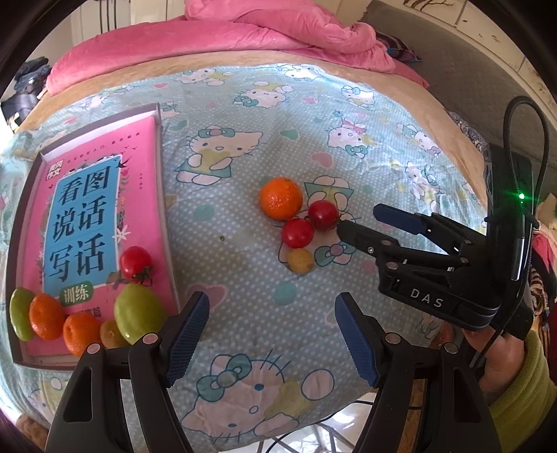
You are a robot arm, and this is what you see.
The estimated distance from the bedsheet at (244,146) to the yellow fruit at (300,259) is 16.4 cm.
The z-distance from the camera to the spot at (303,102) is 34.0 cm.
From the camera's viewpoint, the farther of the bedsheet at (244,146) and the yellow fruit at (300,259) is the bedsheet.
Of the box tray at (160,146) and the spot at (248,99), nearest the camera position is the box tray at (160,146).
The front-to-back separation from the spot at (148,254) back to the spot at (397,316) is 3.1 cm.
